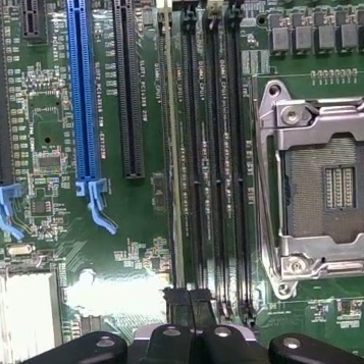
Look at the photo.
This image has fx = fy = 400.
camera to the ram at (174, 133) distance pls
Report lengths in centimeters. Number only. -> 18.5
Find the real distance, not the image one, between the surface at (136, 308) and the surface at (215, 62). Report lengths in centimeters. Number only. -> 12.0
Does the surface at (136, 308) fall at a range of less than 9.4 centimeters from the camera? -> no
